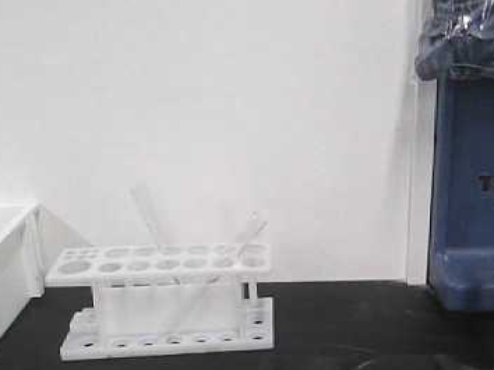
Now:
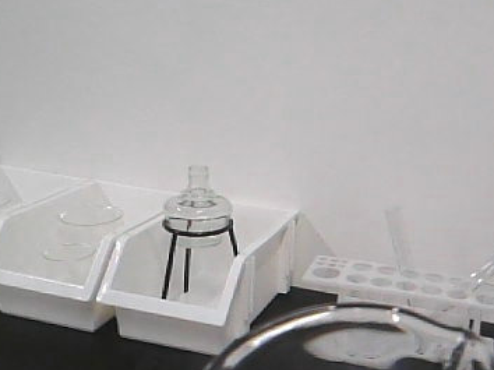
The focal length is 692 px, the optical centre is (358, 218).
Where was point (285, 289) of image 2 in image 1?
[38, 292]
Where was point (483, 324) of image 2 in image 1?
[259, 285]
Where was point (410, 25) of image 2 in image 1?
out of view
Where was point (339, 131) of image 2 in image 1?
[65, 108]
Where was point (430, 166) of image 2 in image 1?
[176, 133]
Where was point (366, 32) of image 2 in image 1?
out of view
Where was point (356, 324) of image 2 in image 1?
moved
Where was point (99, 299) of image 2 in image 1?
out of view
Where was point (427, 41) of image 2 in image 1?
out of view
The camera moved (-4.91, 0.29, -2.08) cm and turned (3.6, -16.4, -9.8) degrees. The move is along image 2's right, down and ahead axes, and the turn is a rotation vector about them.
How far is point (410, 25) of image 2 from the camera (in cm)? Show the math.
Same point in image 1: out of view, so can't triangulate
Estimated depth ≈ 81.1 cm
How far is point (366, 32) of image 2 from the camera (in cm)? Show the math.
Same point in image 1: out of view, so can't triangulate
Estimated depth ≈ 82.8 cm
